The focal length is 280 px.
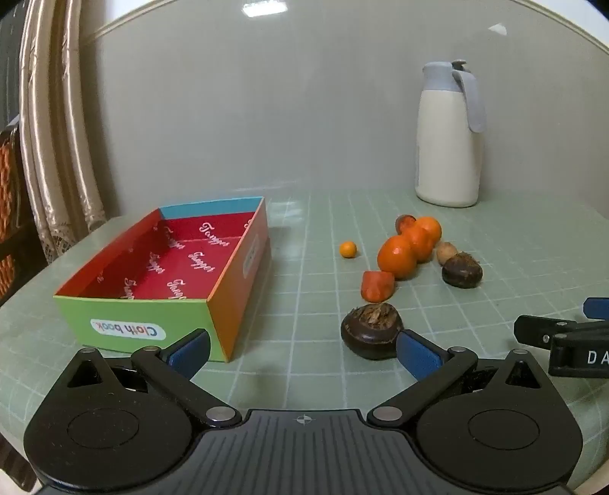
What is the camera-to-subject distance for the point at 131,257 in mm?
315

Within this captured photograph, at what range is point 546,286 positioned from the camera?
9.12 inches

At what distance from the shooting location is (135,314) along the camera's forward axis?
176mm

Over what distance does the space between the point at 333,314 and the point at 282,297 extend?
0.055 metres

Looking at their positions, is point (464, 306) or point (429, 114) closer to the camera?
point (464, 306)

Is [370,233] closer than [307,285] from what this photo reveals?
No

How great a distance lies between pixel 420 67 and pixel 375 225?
377 mm

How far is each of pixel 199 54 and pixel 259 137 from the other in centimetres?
25.2

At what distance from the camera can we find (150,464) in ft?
0.126

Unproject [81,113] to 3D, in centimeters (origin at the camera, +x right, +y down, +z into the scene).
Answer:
(-56.0, -37.4, 47.6)

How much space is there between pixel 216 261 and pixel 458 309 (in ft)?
0.901

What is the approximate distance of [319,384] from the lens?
178 millimetres

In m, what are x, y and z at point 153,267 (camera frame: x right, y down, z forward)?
(-0.196, 0.007, 0.337)

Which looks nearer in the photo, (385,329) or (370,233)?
(385,329)

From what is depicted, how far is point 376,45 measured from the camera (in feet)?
1.451

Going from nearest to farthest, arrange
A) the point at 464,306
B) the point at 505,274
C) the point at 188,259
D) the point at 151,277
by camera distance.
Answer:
the point at 464,306 < the point at 505,274 < the point at 151,277 < the point at 188,259

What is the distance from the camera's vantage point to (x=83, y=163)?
52.6 centimetres

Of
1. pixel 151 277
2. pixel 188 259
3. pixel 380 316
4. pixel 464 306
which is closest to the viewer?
pixel 380 316

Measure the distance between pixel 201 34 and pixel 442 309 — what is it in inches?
27.01

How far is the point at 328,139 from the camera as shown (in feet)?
1.804

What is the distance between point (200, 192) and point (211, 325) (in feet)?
1.720

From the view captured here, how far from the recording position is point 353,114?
1.706ft

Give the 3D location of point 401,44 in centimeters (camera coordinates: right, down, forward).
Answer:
(20.3, -44.9, 43.3)
